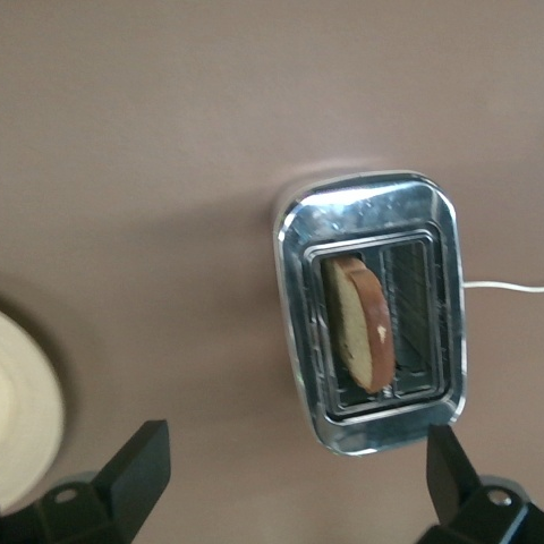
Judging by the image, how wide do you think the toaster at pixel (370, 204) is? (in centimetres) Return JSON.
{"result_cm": 15.7}
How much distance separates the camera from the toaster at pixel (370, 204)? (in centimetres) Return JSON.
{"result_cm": 35.1}
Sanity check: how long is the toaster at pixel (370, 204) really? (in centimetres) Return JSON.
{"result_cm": 24.9}
